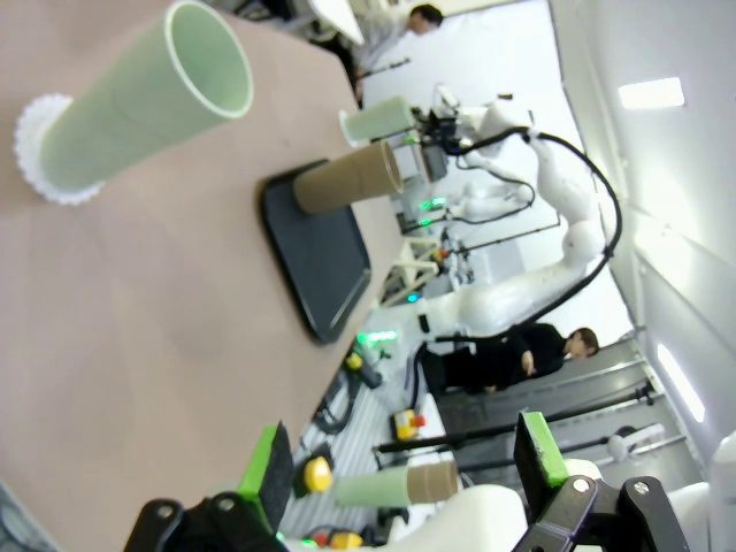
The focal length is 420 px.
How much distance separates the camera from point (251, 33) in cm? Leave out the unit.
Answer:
61.8
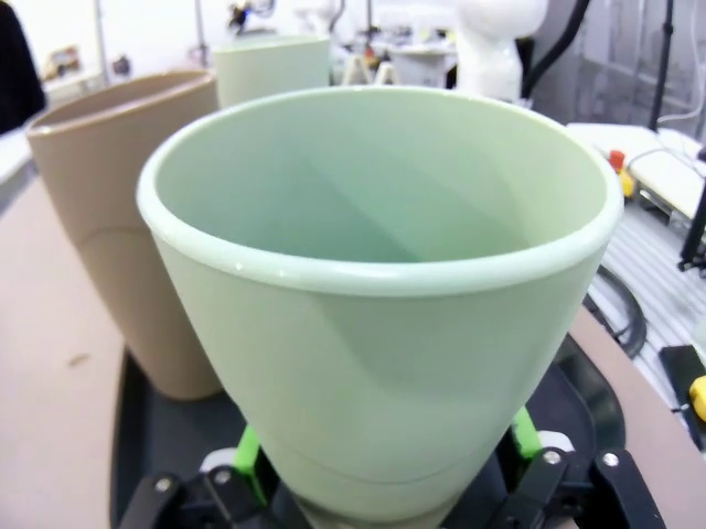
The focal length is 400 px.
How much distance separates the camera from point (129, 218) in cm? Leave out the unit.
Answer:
12.2
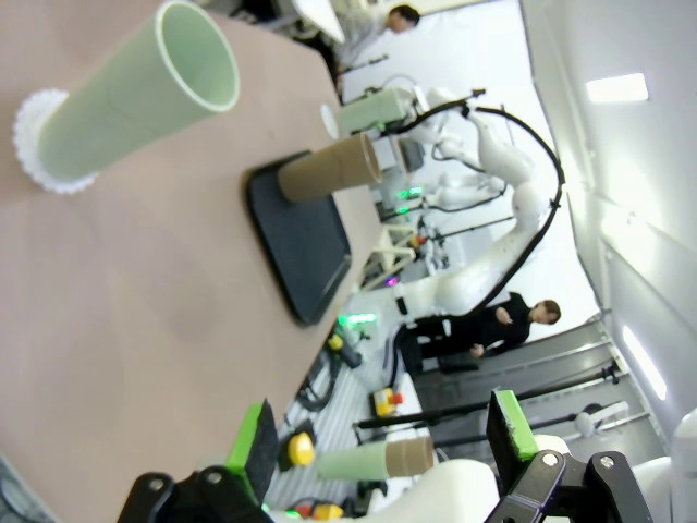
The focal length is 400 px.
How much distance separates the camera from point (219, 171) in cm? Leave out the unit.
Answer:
49.3
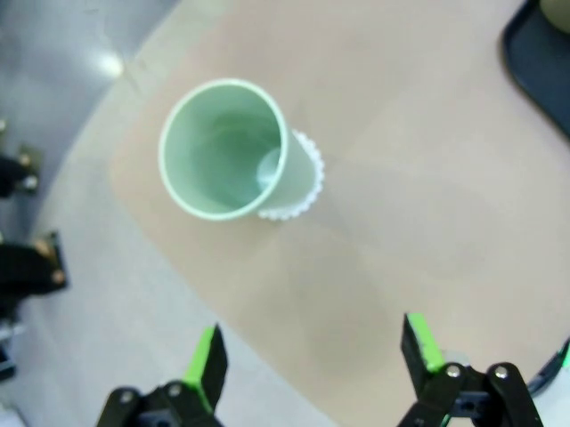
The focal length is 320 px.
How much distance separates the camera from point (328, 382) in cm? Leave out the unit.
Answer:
33.8
